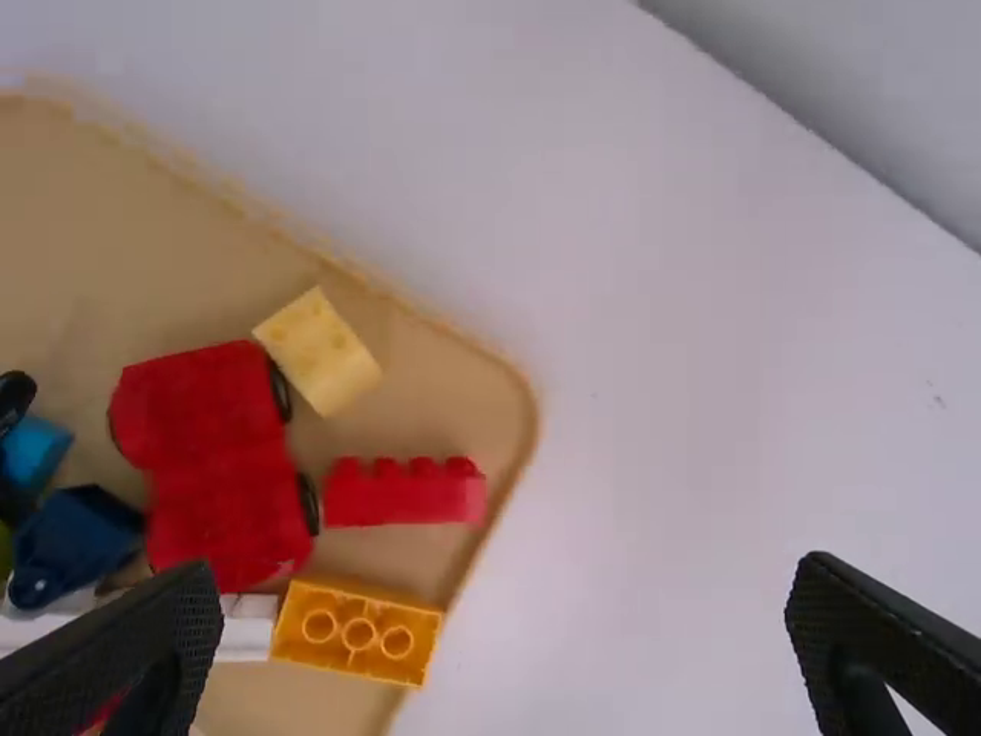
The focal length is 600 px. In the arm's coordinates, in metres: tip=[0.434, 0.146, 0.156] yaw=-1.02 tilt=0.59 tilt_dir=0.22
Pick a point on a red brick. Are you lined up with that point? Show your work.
Red brick: pixel (406, 494)
Spot straight below the gripper: (427, 494)
Gap right in the image ≈ -0.008 m
Gap up in the image ≈ 0.000 m
Image right, in the arm's axes = (cos(yaw), sin(yaw)) = (cos(-1.02), sin(-1.02)) = (0.523, -0.852)
Image up, in the arm's axes = (-sin(yaw), cos(yaw)) = (0.852, 0.523)
Move = gap right × image right + gap up × image up = -0.008 × (0.523, -0.852) + 0.000 × (0.852, 0.523) = (-0.004, 0.007) m
New position = tip + move = (0.434, 0.146) + (-0.004, 0.007) = (0.430, 0.153) m
Length of the move = √((-0.004)² + 0.007²) = 0.008 m
Lined up (within 0.02 m)? 0.008 < 0.02, so yes
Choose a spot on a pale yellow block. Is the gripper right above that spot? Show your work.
Pale yellow block: pixel (318, 350)
Spot straight below the gripper: (427, 494)
Gap right in the image ≈ -0.045 m
Gap up in the image ≈ 0.059 m
Image right, in the arm's axes = (cos(yaw), sin(yaw)) = (cos(-1.02), sin(-1.02)) = (0.523, -0.852)
Image up, in the arm's axes = (-sin(yaw), cos(yaw)) = (0.852, 0.523)
Move = gap right × image right + gap up × image up = -0.045 × (0.523, -0.852) + 0.059 × (0.852, 0.523) = (0.027, 0.069) m
New position = tip + move = (0.434, 0.146) + (0.027, 0.069) = (0.461, 0.215) m
Length of the move = √(0.027² + 0.069²) = 0.074 m
Lined up (within 0.02 m)? 0.074 ≥ 0.02, so no
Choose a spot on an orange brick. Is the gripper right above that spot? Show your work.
Orange brick: pixel (357, 632)
Spot straight below the gripper: (427, 494)
Gap right in the image ≈ -0.026 m
Gap up in the image ≈ -0.056 m
Image right, in the arm's axes = (cos(yaw), sin(yaw)) = (cos(-1.02), sin(-1.02)) = (0.523, -0.852)
Image up, in the arm's axes = (-sin(yaw), cos(yaw)) = (0.852, 0.523)
Move = gap right × image right + gap up × image up = -0.026 × (0.523, -0.852) + (-0.056) × (0.852, 0.523) = (-0.061, -0.007) m
New position = tip + move = (0.434, 0.146) + (-0.061, -0.007) = (0.373, 0.139) m
Length of the move = √((-0.061)² + (-0.007)²) = 0.061 m
Lined up (within 0.02 m)? 0.061 ≥ 0.02, so no
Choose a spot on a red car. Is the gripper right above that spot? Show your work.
Red car: pixel (215, 462)
Spot straight below the gripper: (427, 494)
Gap right in the image ≈ -0.080 m
Gap up in the image ≈ 0.014 m
Image right, in the arm's axes = (cos(yaw), sin(yaw)) = (cos(-1.02), sin(-1.02)) = (0.523, -0.852)
Image up, in the arm's axes = (-sin(yaw), cos(yaw)) = (0.852, 0.523)
Move = gap right × image right + gap up × image up = -0.080 × (0.523, -0.852) + 0.014 × (0.852, 0.523) = (-0.030, 0.075) m
New position = tip + move = (0.434, 0.146) + (-0.030, 0.075) = (0.404, 0.221) m
Length of the move = √((-0.030)² + 0.075²) = 0.081 m
Lined up (within 0.02 m)? 0.081 ≥ 0.02, so no
